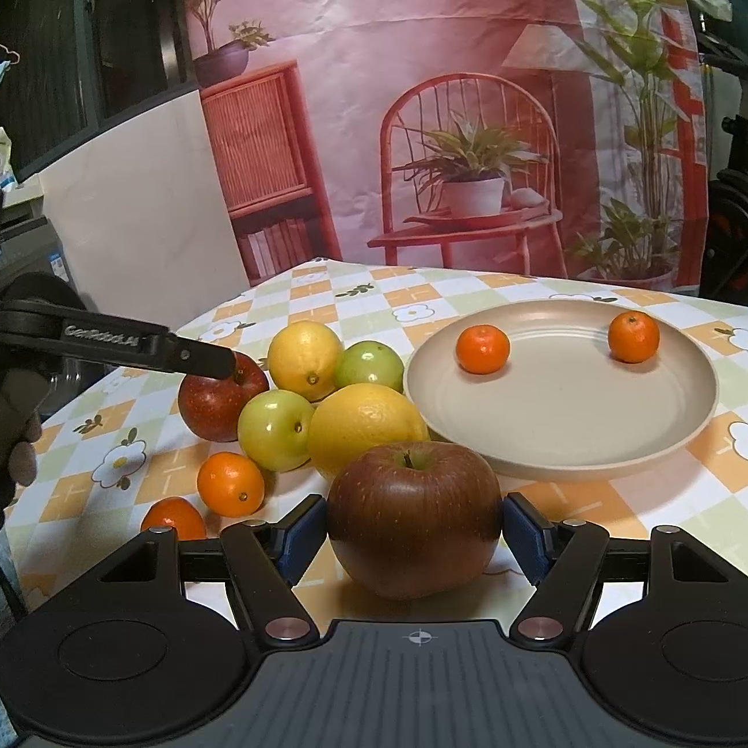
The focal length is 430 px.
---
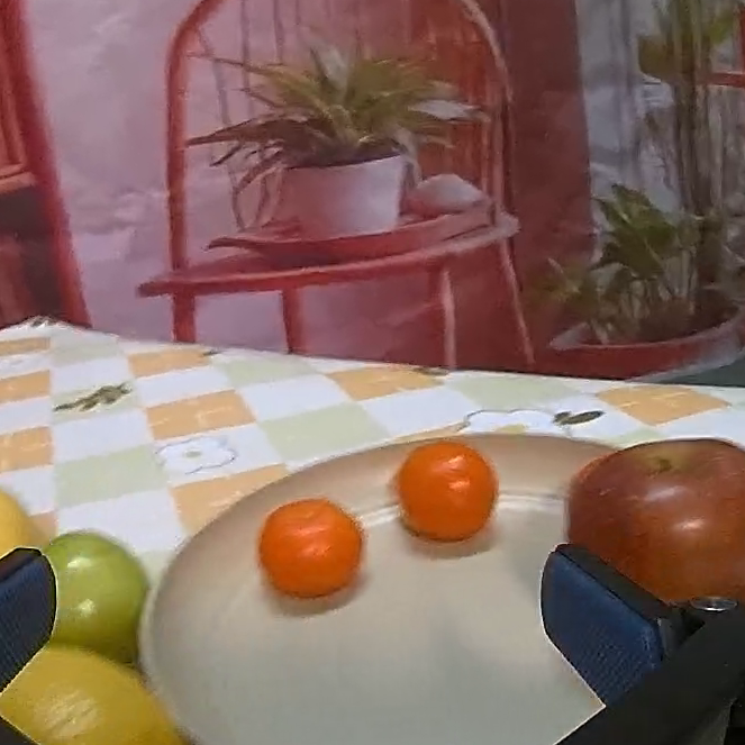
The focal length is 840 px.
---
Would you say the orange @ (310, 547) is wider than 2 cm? yep
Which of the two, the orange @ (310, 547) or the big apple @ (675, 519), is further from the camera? the orange
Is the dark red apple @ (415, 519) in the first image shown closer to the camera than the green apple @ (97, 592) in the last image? yep
